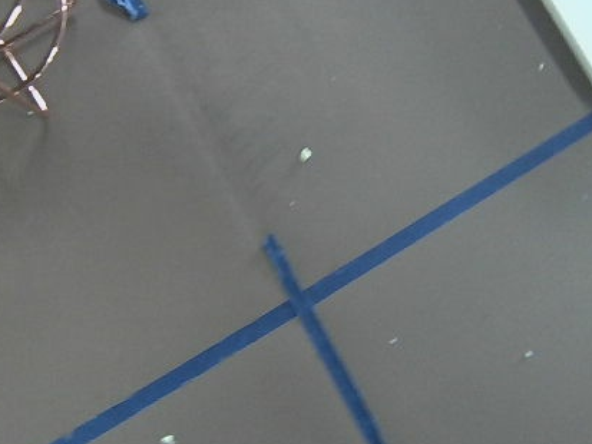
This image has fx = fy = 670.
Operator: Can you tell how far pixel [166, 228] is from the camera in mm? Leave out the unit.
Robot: 353
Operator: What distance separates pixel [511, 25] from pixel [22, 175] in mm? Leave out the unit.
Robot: 285
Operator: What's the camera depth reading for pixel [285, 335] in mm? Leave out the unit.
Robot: 359
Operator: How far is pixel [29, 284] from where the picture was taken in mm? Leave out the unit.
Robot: 343
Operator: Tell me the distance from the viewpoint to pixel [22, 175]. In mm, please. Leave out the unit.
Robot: 344
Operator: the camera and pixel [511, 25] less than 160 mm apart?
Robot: No
